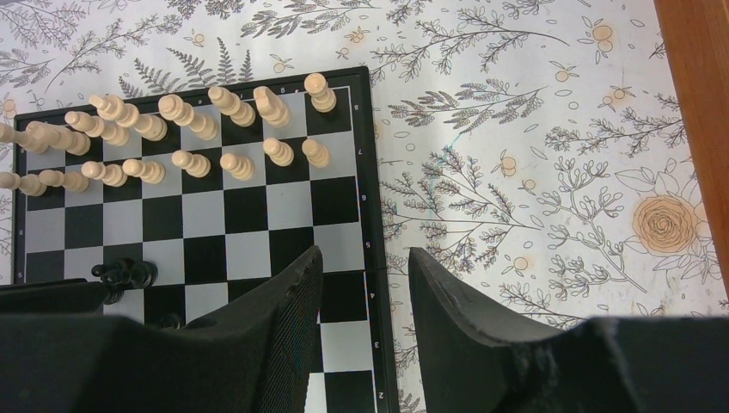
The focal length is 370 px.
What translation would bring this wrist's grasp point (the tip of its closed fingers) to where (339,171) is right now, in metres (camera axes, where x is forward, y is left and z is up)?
(0.107, 0.019, 0.045)

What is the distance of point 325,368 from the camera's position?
243 millimetres

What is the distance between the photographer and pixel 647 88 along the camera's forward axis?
0.26 meters

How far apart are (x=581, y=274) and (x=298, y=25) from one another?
10.87 inches

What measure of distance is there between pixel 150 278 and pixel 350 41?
0.23 m

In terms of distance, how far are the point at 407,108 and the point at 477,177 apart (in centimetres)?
7.2

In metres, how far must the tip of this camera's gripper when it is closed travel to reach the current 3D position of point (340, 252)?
0.10

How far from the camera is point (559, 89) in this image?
0.26 meters

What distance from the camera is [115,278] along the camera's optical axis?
0.23 m

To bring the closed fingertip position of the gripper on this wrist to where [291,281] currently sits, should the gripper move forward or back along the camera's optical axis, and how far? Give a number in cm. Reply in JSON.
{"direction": "back", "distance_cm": 4.6}

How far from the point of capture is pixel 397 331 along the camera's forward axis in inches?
10.10

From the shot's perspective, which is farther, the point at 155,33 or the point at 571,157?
the point at 155,33

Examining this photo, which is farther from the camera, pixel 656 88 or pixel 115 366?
pixel 656 88

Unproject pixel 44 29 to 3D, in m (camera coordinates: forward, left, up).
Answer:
(0.316, 0.278, 0.155)

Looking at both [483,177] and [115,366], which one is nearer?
[115,366]

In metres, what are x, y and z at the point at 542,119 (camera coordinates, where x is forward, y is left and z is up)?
(0.262, -0.123, 0.065)

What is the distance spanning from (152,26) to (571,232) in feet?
1.19

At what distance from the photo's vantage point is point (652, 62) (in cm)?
25.8

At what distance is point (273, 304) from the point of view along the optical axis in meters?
0.09

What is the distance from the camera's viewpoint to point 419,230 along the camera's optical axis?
0.26m

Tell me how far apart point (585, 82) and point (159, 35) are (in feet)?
1.09

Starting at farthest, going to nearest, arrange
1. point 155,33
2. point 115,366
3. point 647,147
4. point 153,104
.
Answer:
point 155,33 → point 153,104 → point 647,147 → point 115,366

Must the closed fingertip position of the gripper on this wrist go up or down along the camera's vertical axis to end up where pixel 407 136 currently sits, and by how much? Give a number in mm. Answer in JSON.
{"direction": "up", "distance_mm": 72}

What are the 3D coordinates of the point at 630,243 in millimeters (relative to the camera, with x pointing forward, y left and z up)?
(246, -176, -22)

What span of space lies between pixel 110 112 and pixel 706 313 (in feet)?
1.30

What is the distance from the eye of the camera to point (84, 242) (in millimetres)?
272

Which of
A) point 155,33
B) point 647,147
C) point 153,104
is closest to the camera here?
point 647,147
